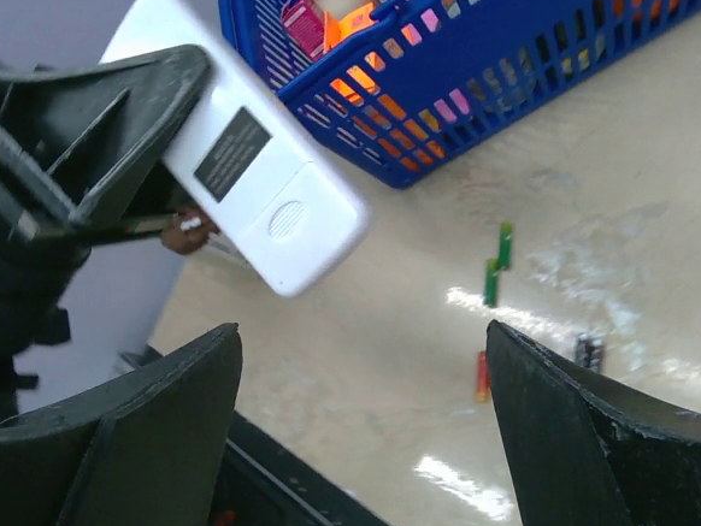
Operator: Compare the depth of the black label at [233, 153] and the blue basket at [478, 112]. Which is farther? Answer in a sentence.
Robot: Seen from the camera, of the black label at [233, 153] and the blue basket at [478, 112] the further one is the blue basket.
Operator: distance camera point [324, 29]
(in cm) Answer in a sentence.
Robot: Point [324, 29] appears at a camera distance of 47.6 cm.
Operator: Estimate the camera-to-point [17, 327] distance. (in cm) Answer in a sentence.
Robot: The camera sees point [17, 327] at a depth of 25.3 cm.
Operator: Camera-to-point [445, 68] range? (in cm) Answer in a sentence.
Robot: From the viewpoint of this photo, point [445, 68] is 38.1 cm away.
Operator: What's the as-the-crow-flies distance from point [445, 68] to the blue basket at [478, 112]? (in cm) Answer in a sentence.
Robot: The direct distance between point [445, 68] and the blue basket at [478, 112] works out to 7.5 cm.
